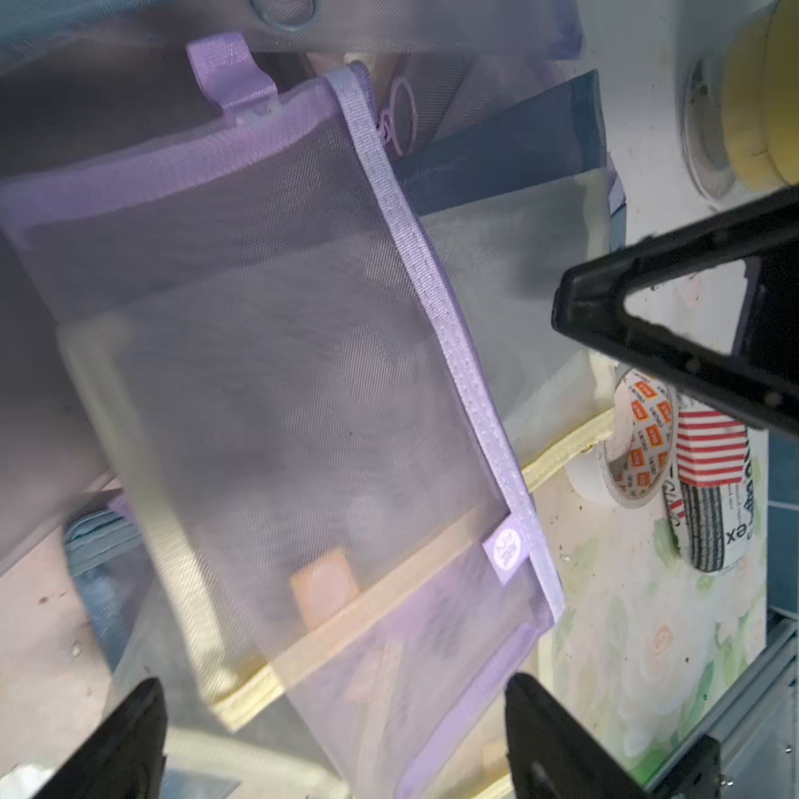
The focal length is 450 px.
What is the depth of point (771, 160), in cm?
29.4
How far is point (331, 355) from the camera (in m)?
0.137
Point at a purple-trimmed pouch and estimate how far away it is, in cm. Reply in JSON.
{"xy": [228, 256], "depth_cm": 12.6}
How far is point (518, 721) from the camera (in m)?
0.086
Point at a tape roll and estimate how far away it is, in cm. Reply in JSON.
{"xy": [636, 467], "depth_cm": 30.6}
